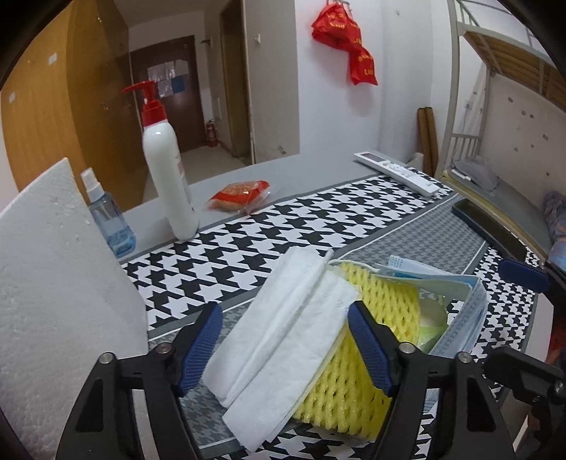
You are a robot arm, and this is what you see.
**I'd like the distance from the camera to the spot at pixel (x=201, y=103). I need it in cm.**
~276.7 cm

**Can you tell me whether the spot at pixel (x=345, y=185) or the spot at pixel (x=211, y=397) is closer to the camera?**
the spot at pixel (x=211, y=397)

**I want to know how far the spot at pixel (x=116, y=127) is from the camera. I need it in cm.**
~132.0 cm

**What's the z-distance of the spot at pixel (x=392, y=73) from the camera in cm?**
~112.9 cm

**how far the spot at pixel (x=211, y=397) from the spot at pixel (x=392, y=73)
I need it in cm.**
~197.4 cm

